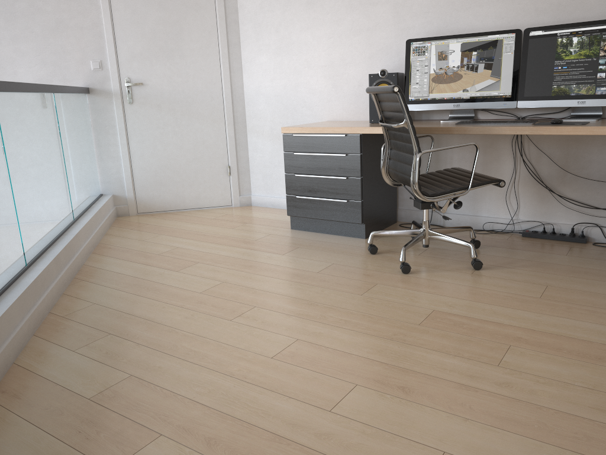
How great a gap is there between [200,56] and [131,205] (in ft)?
4.61

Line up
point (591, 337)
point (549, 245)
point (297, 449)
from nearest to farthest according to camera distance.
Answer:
point (297, 449) < point (591, 337) < point (549, 245)

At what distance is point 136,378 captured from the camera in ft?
6.30

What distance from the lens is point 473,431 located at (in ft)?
5.04

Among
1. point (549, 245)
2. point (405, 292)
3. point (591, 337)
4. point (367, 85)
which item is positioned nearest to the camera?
point (591, 337)

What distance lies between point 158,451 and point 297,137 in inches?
97.6

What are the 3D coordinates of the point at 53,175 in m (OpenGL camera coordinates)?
(-1.52, 0.32, -3.20)

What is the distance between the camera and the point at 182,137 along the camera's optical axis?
14.9ft

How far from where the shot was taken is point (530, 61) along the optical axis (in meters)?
3.11

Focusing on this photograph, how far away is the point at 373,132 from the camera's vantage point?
3281 millimetres

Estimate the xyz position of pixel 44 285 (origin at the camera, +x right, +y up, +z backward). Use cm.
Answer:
(-127, -28, -257)

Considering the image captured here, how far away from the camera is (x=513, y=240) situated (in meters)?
3.35

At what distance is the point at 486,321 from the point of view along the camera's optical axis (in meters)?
2.24

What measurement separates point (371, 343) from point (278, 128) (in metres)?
2.71

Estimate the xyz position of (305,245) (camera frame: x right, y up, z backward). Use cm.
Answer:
(2, -12, -347)

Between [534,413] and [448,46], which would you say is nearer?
[534,413]

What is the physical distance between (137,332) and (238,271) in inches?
32.8

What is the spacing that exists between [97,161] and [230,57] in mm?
1430

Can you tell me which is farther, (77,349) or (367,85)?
(367,85)

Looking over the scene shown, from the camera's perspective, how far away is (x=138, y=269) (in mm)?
3140

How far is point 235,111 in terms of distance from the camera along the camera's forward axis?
4.57 metres

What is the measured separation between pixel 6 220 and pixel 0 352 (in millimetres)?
705
